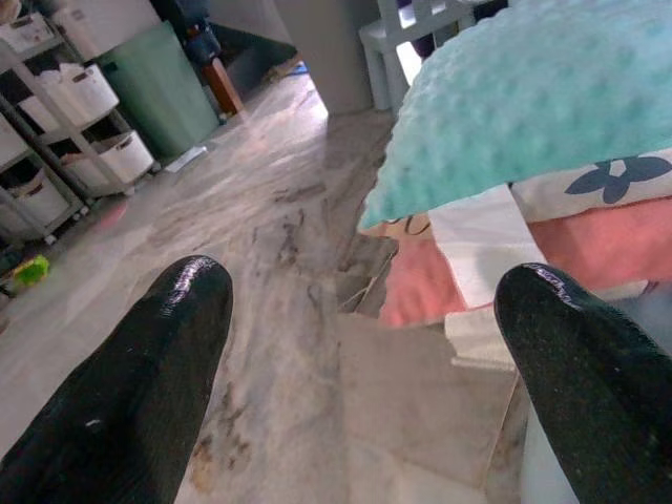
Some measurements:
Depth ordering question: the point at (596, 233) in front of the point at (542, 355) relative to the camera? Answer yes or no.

No

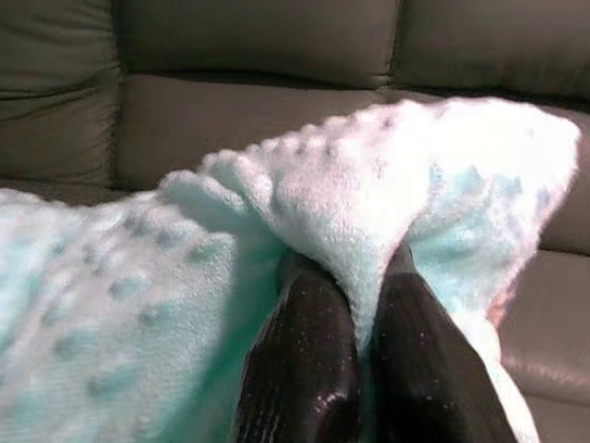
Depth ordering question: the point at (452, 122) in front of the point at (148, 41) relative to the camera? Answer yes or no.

Yes

